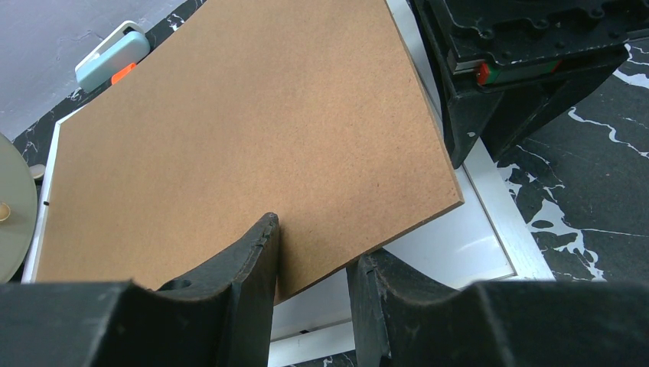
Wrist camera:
1. how far is the white strip at (327, 342) off the gripper centerline, left or right?
0.8 cm right, approximately.
